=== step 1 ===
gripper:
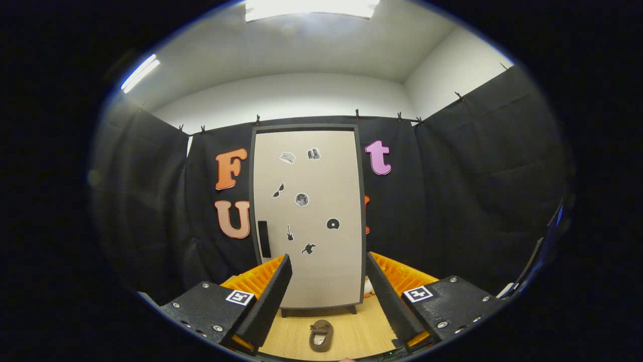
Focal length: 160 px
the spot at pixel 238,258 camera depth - 36.2 inches
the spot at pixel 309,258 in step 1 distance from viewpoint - 19.2 inches
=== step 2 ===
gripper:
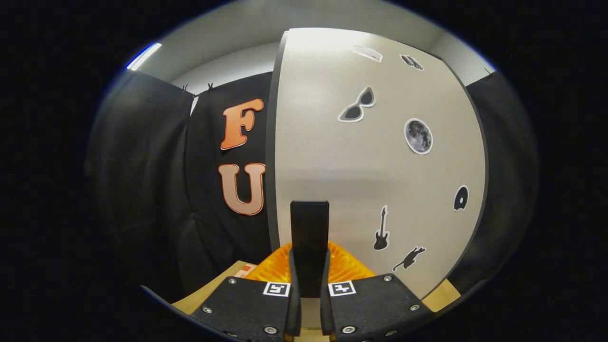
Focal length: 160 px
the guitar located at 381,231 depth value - 6.1 inches
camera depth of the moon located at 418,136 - 5.6 inches
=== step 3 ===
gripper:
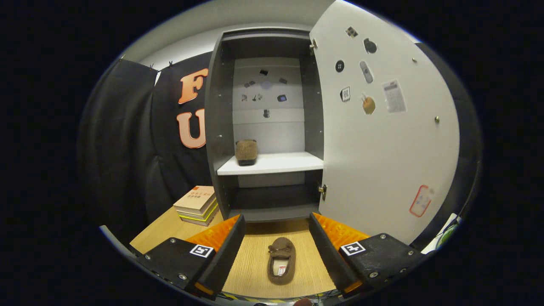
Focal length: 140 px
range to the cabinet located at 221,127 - 17.6 inches
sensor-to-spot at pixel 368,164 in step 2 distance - 6.1 inches
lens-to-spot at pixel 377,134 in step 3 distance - 7.2 inches
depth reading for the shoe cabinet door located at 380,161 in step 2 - 6.0 inches
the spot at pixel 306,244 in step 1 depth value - 19.3 inches
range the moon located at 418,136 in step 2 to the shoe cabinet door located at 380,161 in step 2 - 2.5 inches
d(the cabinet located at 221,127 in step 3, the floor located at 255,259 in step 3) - 20.6 inches
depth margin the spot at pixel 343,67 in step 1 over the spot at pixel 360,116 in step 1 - 15.1 inches
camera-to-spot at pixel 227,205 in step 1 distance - 37.9 inches
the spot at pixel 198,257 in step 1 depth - 32.5 inches
